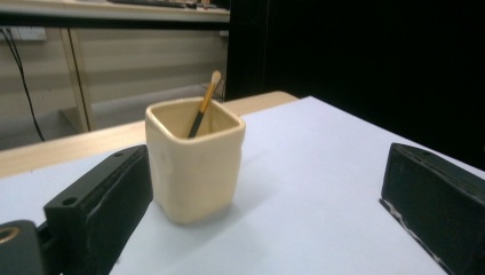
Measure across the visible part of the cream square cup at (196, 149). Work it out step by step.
Real size ≈ 13.1 cm
Endpoints: (193, 97), (201, 217)
Apparent size = sqrt((201 - 193)^2 + (217 - 97)^2) = 120 px
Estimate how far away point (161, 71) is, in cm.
153.3
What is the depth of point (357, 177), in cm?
38.1
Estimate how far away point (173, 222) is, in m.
0.26
